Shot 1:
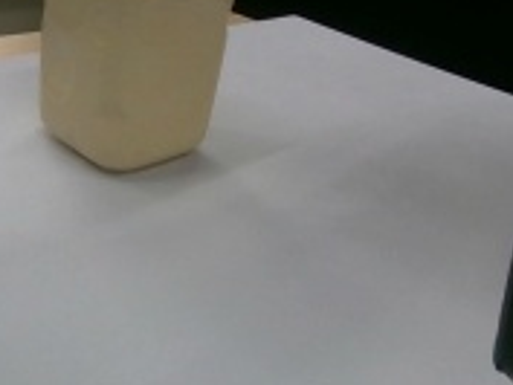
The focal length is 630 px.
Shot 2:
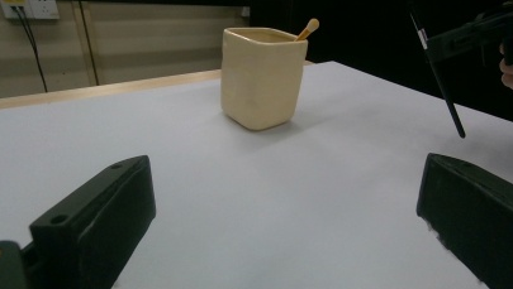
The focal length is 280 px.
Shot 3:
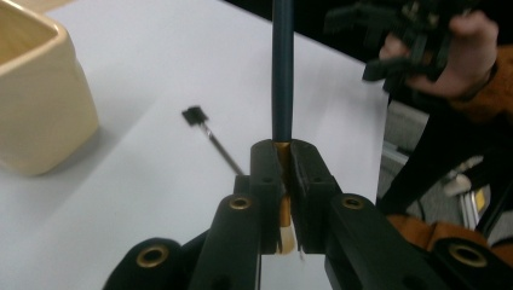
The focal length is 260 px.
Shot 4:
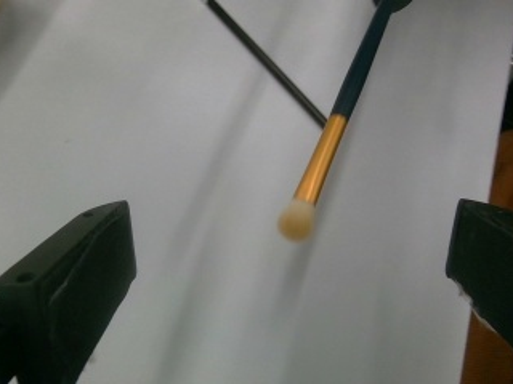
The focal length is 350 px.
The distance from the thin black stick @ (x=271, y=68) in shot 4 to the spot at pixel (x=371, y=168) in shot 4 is 9 centimeters.
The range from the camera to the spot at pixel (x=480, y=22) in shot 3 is 26 centimeters.
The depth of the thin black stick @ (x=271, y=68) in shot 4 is 21 centimeters.
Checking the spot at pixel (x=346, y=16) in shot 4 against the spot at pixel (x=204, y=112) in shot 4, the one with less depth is the spot at pixel (x=204, y=112) in shot 4.
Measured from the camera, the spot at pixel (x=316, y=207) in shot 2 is 25 centimeters away.
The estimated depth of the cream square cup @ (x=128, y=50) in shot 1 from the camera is 30 centimeters.
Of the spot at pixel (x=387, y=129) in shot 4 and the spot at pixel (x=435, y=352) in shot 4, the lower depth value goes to the spot at pixel (x=435, y=352) in shot 4.
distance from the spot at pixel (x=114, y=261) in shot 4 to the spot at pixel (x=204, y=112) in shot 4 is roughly 13 centimeters
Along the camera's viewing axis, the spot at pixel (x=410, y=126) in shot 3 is 150 centimeters out.
